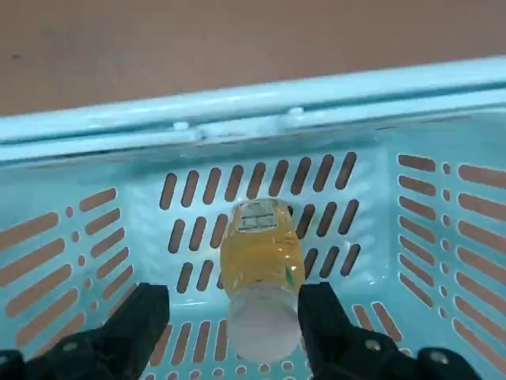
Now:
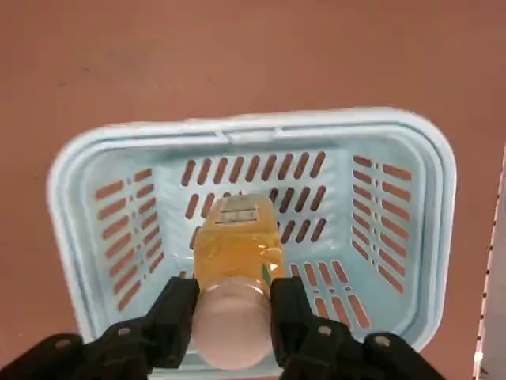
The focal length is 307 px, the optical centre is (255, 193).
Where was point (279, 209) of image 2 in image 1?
[296, 233]
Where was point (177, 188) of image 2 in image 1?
[154, 213]
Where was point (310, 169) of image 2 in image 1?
[335, 178]
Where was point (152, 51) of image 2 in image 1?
[107, 25]
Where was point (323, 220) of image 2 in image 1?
[357, 246]
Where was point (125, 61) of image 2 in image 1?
[71, 41]
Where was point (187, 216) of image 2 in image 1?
[171, 250]
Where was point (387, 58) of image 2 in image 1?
[439, 14]
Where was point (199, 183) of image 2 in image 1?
[184, 204]
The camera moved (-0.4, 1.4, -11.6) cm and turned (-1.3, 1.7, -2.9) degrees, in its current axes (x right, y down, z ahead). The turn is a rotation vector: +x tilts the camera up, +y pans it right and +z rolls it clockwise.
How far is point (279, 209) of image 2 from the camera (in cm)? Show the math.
Match in image 1: (296, 233)
Lens distortion: small
Without the rotation = (296, 233) rotated by (1.3, -1.7, 2.9) degrees = (285, 228)
Shift in y = 228 - 209 = 19 px
Pixels from centre = 228 - 193 = 35 px
Depth = (focal length × move down - pixels from centre × move ahead) / shift = (307 × 1.4 - 35 × (-11.6)) / 19 = (429.8 - (-406)) / 19 = 835.8 / 19 = 44.0 cm
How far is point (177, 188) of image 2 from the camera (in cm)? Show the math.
Match in image 1: (154, 213)
Lens distortion: small
Without the rotation = (154, 213) rotated by (1.3, -1.7, 2.9) degrees = (143, 201)
Shift in x = 143 - 177 = -34 px
Pixels from centre = 143 - 255 = -112 px
Depth = (focal length × move right - pixels from centre × move ahead) / shift = (307 × (-0.4) - (-112) × (-11.6)) / (-34) = (-122.8 - 1299.2) / (-34) = -1422 / (-34) = 41.8 cm
